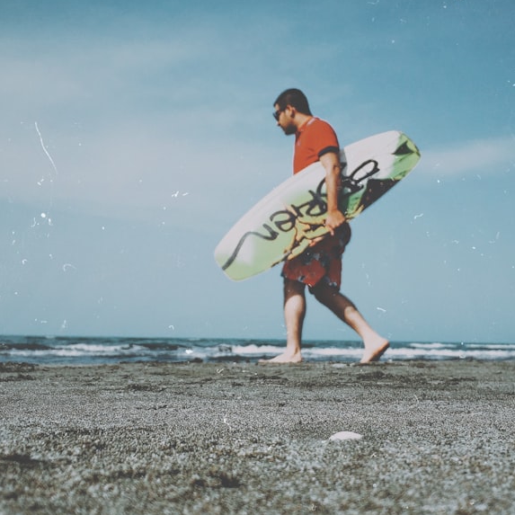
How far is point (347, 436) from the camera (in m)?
1.424
